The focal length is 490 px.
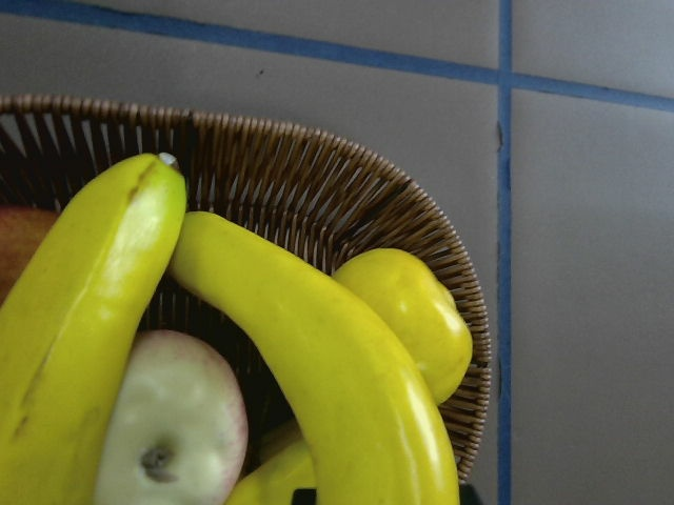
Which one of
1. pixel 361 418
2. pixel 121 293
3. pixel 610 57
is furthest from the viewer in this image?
pixel 610 57

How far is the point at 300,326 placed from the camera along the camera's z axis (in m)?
0.148

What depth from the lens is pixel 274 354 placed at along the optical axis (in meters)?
0.151

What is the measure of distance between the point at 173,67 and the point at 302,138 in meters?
0.082

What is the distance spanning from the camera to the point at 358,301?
16.1cm

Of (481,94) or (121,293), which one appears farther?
(481,94)

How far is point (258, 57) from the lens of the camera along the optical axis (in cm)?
26.1

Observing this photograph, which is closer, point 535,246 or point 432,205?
point 432,205

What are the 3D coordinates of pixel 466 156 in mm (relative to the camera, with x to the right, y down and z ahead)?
(80, -59, 303)

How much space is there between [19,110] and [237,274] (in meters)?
0.107

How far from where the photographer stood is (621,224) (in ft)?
1.138

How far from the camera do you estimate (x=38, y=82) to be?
0.740 ft

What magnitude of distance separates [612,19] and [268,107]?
264 millimetres

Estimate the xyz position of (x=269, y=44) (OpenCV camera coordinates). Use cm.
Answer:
(-3.7, -11.1, 26.3)

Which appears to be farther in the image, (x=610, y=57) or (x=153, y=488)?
(x=610, y=57)

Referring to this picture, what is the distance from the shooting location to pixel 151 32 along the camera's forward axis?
0.796ft

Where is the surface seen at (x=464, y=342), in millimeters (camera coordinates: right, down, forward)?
(56, 41, 215)

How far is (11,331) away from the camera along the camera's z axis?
0.137m

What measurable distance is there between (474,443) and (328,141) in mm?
171

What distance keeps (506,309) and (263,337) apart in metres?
0.204

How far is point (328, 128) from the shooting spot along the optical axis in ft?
0.895

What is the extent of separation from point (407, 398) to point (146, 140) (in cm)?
15.3

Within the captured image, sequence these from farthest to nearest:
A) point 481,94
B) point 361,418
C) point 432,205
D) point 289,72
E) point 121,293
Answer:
1. point 481,94
2. point 289,72
3. point 432,205
4. point 121,293
5. point 361,418
